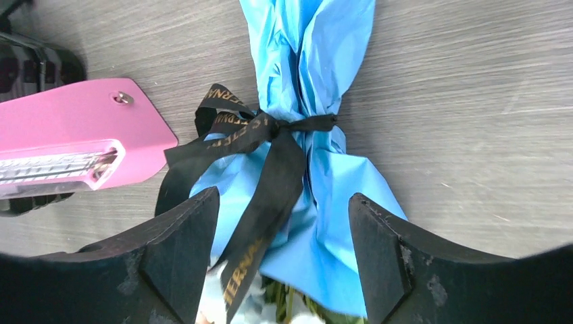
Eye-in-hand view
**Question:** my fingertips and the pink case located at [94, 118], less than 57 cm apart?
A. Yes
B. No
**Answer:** A. Yes

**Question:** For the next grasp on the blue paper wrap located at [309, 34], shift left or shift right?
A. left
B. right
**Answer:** B. right

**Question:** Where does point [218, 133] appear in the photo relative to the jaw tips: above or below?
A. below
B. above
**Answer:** B. above

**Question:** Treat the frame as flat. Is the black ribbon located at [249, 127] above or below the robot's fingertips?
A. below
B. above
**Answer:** B. above

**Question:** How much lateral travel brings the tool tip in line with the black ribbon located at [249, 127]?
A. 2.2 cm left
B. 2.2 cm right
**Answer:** A. 2.2 cm left

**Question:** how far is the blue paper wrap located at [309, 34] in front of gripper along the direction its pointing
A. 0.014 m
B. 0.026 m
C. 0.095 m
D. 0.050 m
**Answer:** C. 0.095 m

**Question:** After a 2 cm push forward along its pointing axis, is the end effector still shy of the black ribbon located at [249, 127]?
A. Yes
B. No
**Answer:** A. Yes

